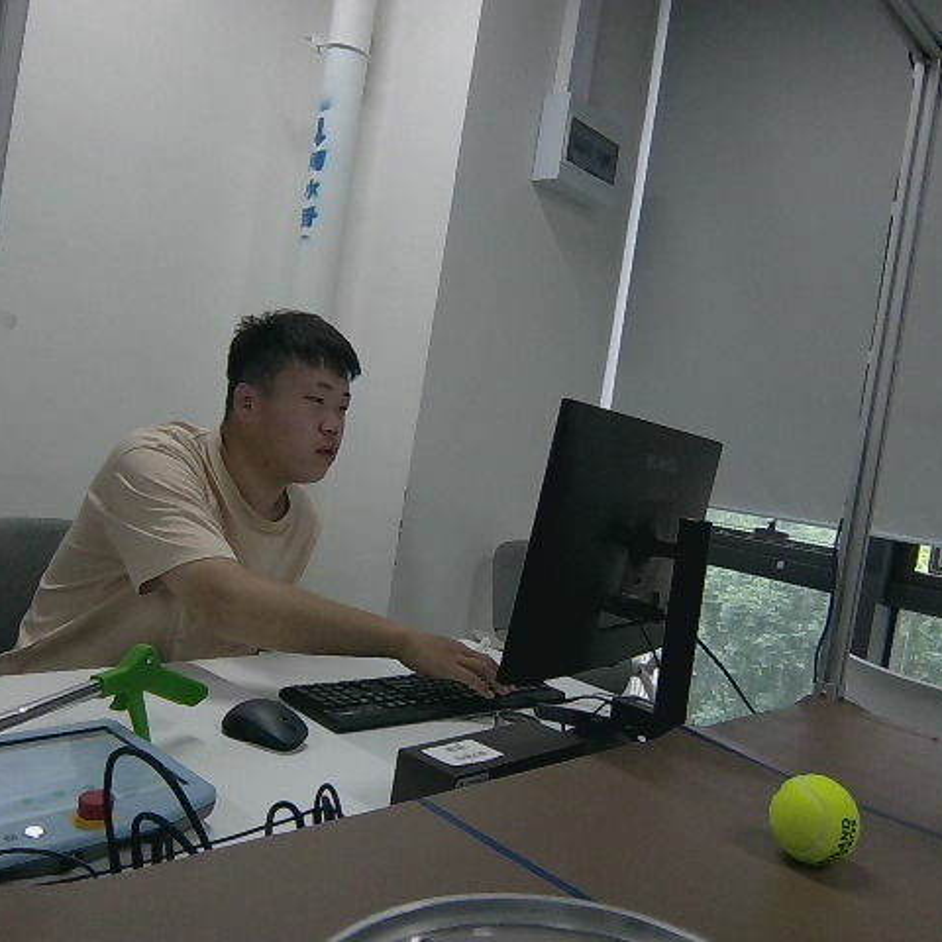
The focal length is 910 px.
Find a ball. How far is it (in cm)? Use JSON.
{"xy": [815, 823], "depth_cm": 69.9}
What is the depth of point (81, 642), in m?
1.277
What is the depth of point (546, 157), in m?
2.547
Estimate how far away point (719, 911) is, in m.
0.616
